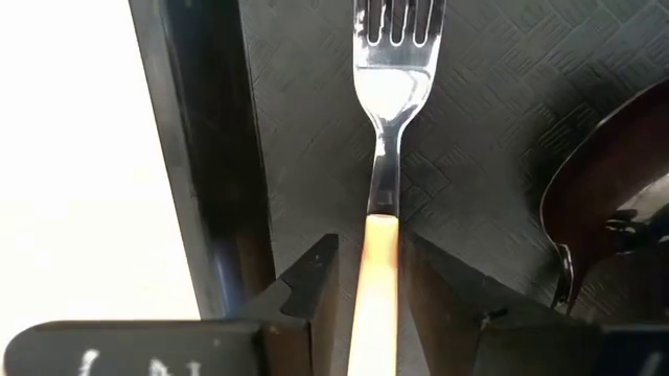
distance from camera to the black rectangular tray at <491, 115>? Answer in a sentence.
Along the camera's viewing axis, the black rectangular tray at <491, 115> is 10 centimeters out.
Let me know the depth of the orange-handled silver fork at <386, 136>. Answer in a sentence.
The orange-handled silver fork at <386, 136> sits 10 centimeters from the camera.
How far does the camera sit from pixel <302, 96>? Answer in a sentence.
Pixel <302, 96> sits 11 centimeters from the camera.
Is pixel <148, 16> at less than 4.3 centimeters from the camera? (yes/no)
No
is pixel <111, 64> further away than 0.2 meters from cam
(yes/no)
No
